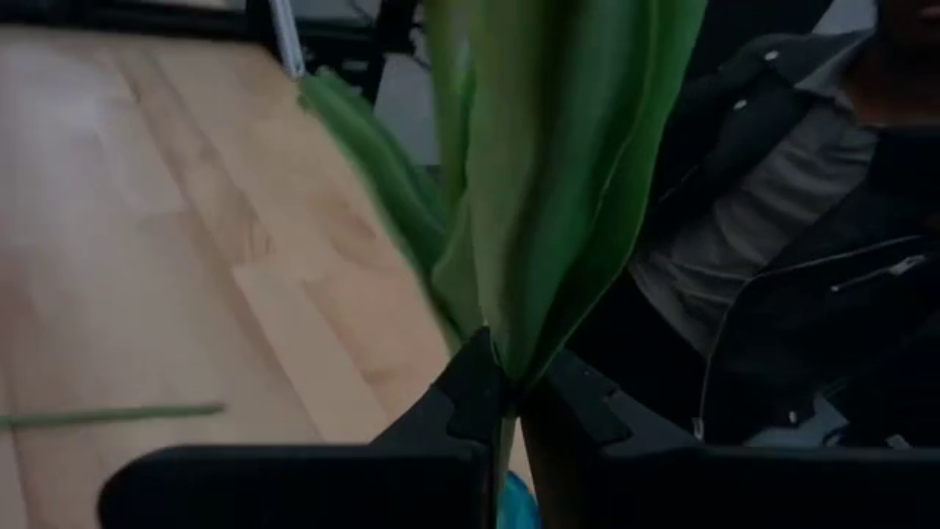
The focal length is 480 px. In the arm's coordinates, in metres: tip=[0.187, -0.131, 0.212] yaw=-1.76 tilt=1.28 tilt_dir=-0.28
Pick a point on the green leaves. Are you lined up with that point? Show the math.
Green leaves: at (551, 178)
Going straight down, the gripper lands at: (516, 351)
Gap right in the image ≈ -0.013 m (as if seen from straight overhead; perspective puts the point's pixel right of the landing spot)
Gap up in the image ≈ -0.009 m (as if seen from straight overhead; perspective puts the point's pixel above the landing spot)
Image right, in the arm's axes = (cos(yaw), sin(yaw)) = (cos(-1.76), sin(-1.76)) = (-0.188, -0.982)
Image up, in the arm's axes = (-sin(yaw), cos(yaw)) = (0.982, -0.188)
Move = gap right × image right + gap up × image up = -0.013 × (-0.188, -0.982) + (-0.009) × (0.982, -0.188) = (-0.006, 0.014) m
New position = tip + move = (0.187, -0.131) + (-0.006, 0.014) = (0.181, -0.117) m
Distance to move = √((-0.006)² + 0.014²) = 0.015 m
Lined up (within 0.02 m)? 0.015 < 0.02, so yes
